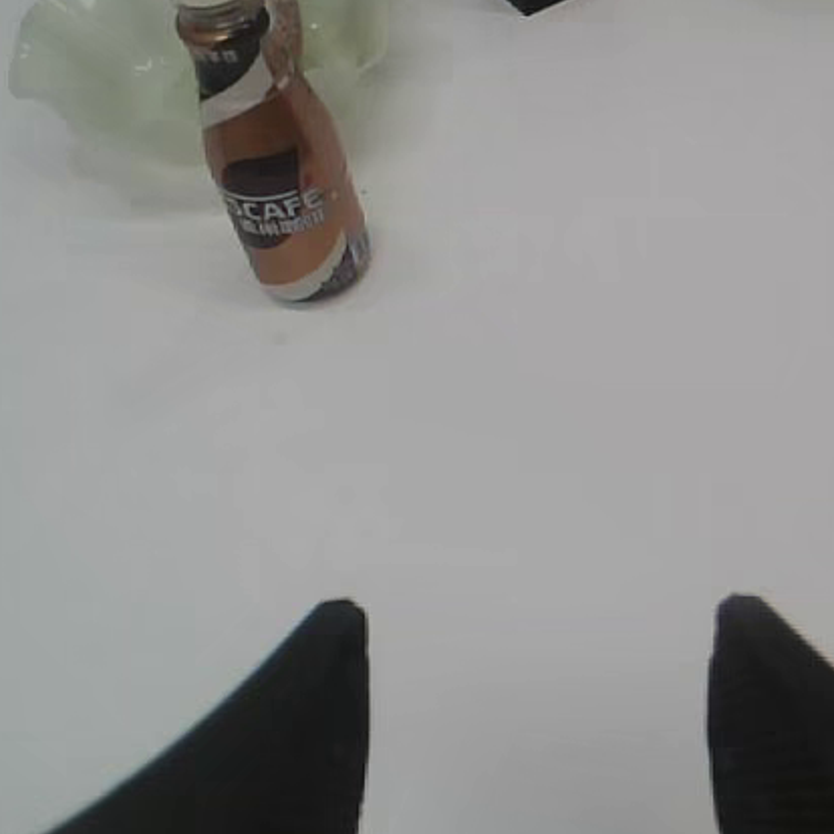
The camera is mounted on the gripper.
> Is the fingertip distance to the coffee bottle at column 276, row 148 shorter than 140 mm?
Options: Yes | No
No
